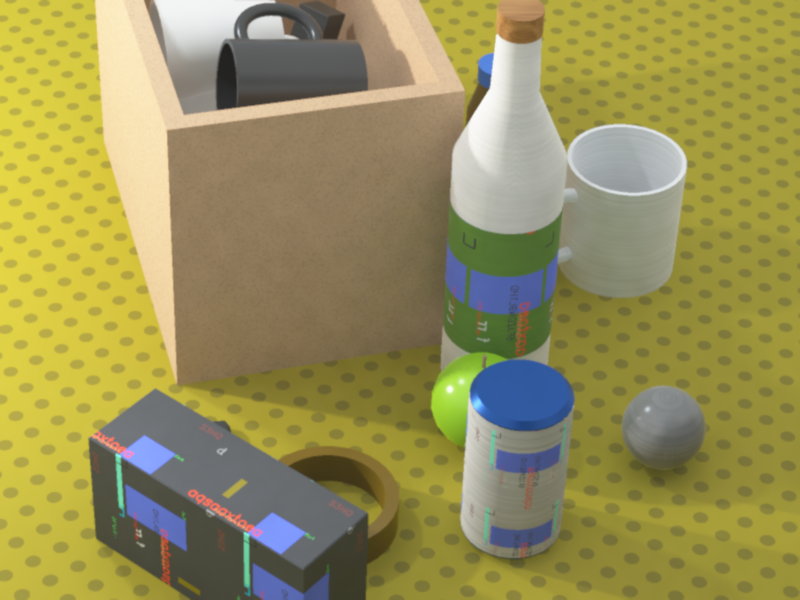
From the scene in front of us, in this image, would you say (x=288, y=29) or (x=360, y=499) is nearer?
(x=360, y=499)

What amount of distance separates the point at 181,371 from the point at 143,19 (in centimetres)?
24.6

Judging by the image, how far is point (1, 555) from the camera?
1478 mm

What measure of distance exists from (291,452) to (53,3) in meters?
0.599

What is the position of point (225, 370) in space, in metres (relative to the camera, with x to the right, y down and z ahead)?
(-0.123, 0.050, 1.612)

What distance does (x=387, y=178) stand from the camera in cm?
154.2

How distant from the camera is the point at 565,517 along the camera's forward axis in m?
1.521

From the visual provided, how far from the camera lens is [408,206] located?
1.563 metres

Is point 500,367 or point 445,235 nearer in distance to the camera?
point 500,367

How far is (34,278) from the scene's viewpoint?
1.694 m

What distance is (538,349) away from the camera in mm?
1591

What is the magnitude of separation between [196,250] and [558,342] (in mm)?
286

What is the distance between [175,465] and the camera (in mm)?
1416

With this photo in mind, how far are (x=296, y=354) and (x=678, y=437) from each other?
0.282 m

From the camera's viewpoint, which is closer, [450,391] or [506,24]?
[506,24]

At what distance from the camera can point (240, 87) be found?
5.096ft

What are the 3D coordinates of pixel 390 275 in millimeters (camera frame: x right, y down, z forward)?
(-7, -17, 1598)

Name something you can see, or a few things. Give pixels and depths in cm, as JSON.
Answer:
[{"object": "can", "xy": [516, 458], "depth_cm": 142.7}, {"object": "bottle", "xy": [506, 206], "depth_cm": 149.5}]
